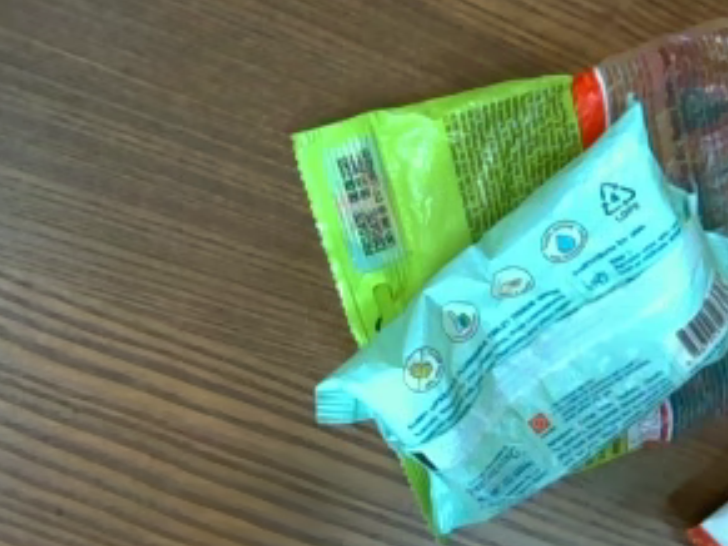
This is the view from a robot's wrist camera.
Q: What is the longest dimension of the pale green packet near [579, 311]?
[a] 5 cm
[b] 2 cm
[c] 11 cm
A: c
Q: Report the depth value at the pale green packet near [579, 311].
[a] 10 cm
[b] 49 cm
[c] 107 cm
[d] 23 cm
A: d
